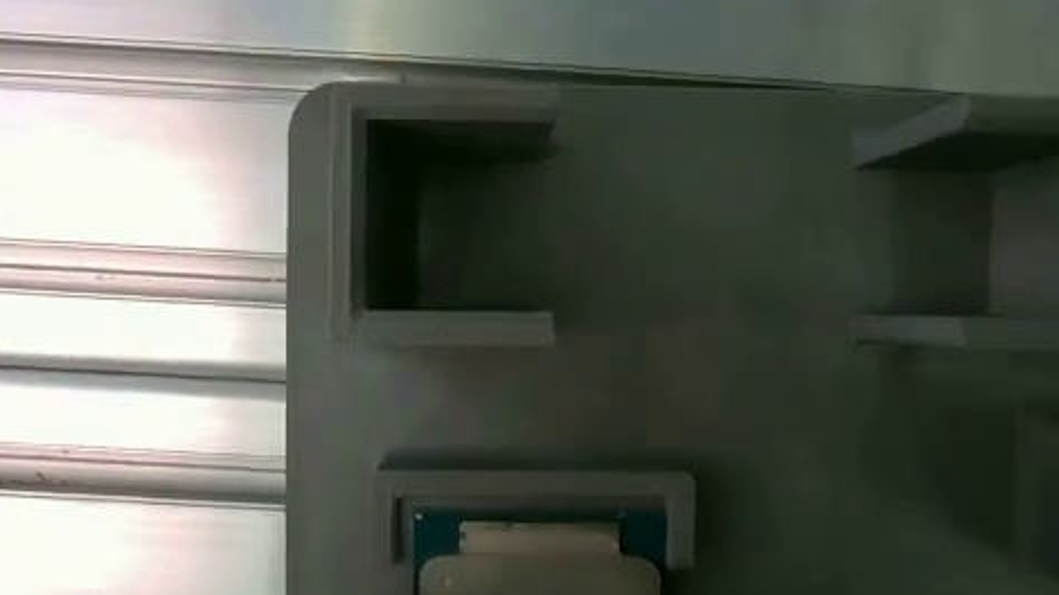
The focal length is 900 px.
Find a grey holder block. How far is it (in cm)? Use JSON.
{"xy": [1035, 215], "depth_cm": 15.5}
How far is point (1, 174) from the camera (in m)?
0.173
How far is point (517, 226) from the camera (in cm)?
16.8
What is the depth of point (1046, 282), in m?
0.153
